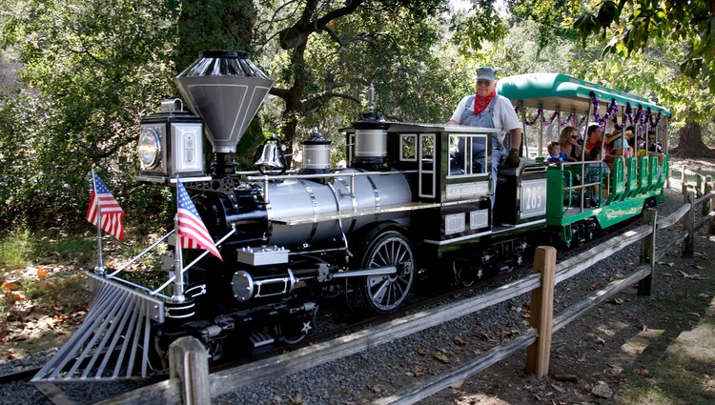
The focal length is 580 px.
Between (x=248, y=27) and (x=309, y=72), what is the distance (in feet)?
5.68

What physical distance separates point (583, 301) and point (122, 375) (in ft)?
14.4

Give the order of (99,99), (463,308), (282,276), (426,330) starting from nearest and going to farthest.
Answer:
1. (463,308)
2. (282,276)
3. (426,330)
4. (99,99)

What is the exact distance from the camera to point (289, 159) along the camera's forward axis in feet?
34.8

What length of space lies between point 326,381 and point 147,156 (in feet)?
8.01

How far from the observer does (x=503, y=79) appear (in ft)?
34.6

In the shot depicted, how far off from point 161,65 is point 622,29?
7.69 metres

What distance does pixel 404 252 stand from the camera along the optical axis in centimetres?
685

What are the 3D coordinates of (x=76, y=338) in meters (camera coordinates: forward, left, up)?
(4.61, 2.25, -1.09)

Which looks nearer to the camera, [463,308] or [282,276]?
[463,308]

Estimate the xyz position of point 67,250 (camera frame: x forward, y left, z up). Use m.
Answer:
(9.90, 4.99, -0.82)

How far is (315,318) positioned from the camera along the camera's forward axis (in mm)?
6078

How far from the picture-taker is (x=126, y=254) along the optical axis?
9.95 meters

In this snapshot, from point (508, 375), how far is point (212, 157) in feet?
19.4

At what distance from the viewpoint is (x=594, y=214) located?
10.4 meters

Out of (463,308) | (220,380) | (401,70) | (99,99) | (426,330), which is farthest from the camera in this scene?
(401,70)

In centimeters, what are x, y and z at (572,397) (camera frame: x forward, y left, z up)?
(479, -179, -163)

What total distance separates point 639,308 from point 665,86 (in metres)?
17.2

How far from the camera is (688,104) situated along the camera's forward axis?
20.5 m

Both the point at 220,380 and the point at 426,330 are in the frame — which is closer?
the point at 220,380

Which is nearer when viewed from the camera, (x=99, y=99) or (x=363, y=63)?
(x=99, y=99)

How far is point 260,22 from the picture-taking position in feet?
38.3

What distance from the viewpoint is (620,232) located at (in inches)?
489
